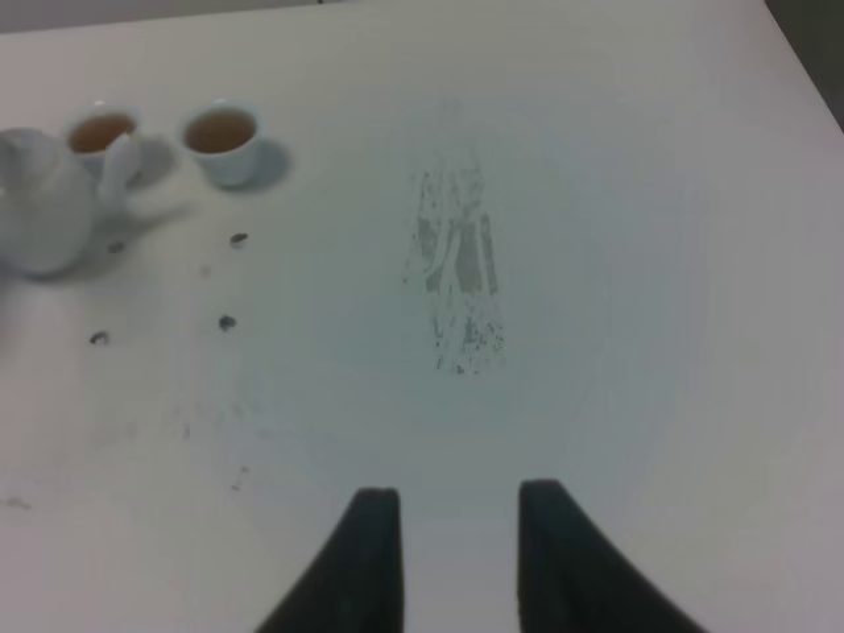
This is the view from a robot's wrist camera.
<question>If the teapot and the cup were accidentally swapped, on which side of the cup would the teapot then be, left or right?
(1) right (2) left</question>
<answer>(1) right</answer>
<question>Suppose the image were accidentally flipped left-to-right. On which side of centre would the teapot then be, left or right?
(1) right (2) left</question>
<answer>(1) right</answer>
